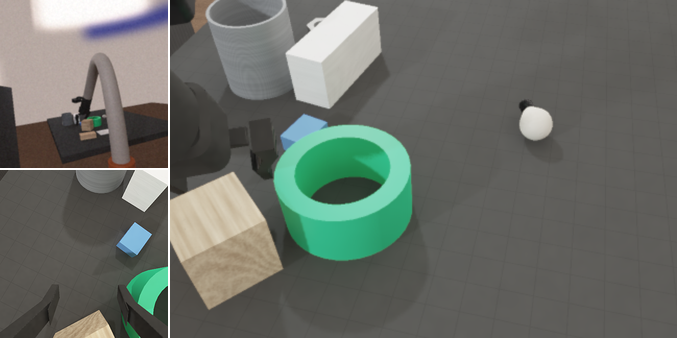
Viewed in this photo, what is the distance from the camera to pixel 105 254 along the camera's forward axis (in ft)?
0.595

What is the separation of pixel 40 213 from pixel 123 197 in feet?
0.422

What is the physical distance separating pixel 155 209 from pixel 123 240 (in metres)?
0.084

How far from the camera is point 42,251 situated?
18.1 cm

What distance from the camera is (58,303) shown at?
16.7cm

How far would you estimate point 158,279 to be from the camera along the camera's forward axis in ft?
0.419

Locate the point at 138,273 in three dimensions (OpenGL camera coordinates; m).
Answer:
(0.075, -0.026, -0.177)

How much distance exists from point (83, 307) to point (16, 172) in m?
0.227

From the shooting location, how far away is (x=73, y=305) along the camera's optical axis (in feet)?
0.546

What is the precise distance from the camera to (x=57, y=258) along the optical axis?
179 mm

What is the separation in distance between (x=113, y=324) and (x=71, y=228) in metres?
0.138

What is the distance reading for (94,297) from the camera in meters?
0.169

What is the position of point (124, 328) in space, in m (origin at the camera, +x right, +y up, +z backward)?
(0.050, -0.092, -0.162)

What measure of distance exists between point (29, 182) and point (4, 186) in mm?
38

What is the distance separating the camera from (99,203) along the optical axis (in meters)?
0.199

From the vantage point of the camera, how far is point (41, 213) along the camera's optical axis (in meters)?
0.193

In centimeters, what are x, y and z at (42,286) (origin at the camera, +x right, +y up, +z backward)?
(-5.3, -4.2, -17.1)
